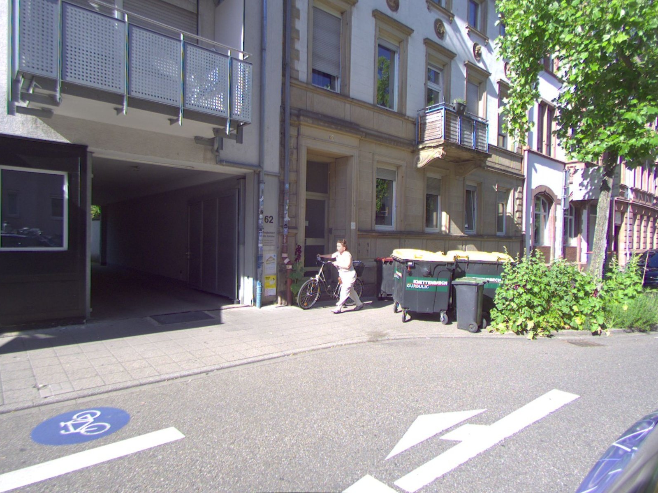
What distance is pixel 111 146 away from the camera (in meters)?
6.55

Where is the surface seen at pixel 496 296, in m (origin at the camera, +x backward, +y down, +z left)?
(-8.06, 0.92, -3.18)

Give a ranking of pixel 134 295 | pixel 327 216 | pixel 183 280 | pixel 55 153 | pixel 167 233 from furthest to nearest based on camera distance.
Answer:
pixel 167 233 > pixel 183 280 > pixel 327 216 > pixel 134 295 > pixel 55 153

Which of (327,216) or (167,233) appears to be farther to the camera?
(167,233)

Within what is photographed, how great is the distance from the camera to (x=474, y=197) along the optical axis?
15.1m

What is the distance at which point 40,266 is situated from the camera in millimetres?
5887

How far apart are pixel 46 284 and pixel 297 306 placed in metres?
4.64

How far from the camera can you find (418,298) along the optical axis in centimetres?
797

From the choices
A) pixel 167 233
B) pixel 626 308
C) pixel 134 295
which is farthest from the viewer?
pixel 167 233

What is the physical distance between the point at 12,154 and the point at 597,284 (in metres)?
9.90

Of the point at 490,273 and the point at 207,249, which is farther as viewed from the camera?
the point at 207,249

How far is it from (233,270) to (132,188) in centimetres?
811

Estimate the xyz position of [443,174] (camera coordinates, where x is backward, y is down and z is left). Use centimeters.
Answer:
(-1344, -222, -367)

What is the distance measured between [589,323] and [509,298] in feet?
4.73

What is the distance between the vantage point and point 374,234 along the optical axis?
36.1 feet

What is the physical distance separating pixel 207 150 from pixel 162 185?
5.62 meters

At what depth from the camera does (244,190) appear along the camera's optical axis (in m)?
8.75

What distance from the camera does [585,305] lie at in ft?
25.7

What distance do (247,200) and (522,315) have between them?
570 cm

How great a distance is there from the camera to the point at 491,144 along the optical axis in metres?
15.1

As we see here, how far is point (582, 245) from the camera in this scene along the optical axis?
21.9m

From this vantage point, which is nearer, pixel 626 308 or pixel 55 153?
pixel 55 153

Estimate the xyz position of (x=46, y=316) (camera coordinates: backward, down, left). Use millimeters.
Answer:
(-5947, 1033, 4318)
